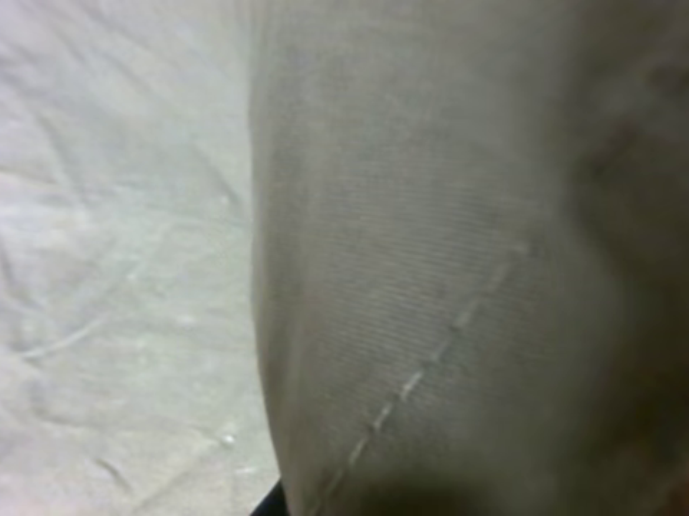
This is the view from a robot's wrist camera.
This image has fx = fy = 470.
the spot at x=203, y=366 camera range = 175 mm
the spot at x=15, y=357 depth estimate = 202 mm
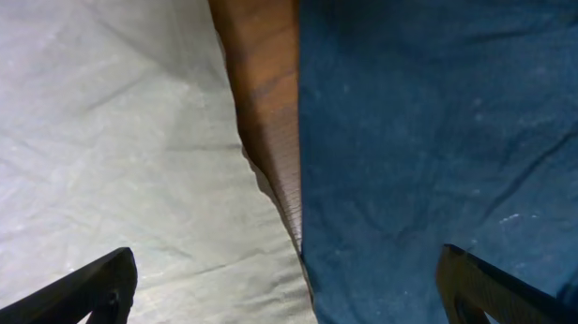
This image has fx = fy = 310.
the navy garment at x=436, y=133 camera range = 191 mm
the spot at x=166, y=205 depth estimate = 210 mm
